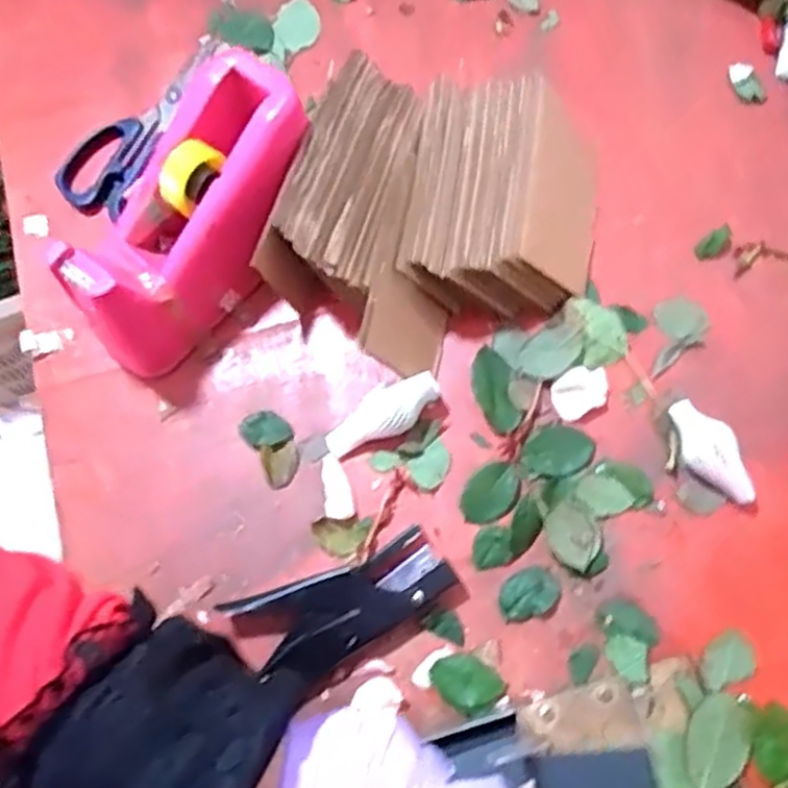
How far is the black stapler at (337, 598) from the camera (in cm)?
51.0
